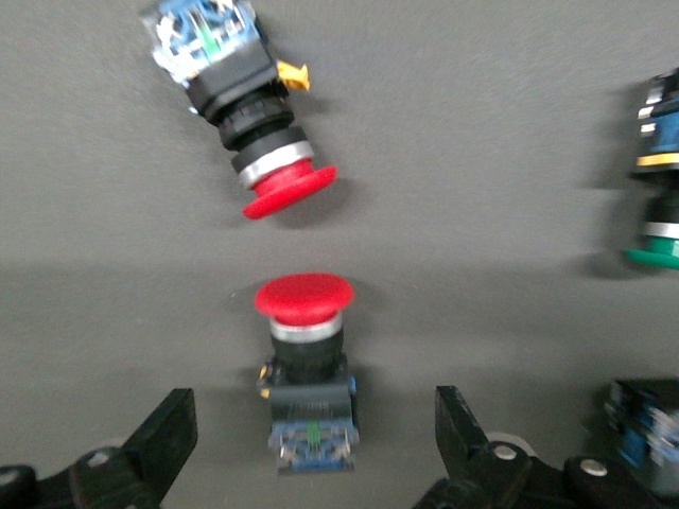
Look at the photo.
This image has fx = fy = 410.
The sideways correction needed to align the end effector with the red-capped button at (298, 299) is 6 millimeters left.
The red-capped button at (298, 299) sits 154 millimeters from the camera.
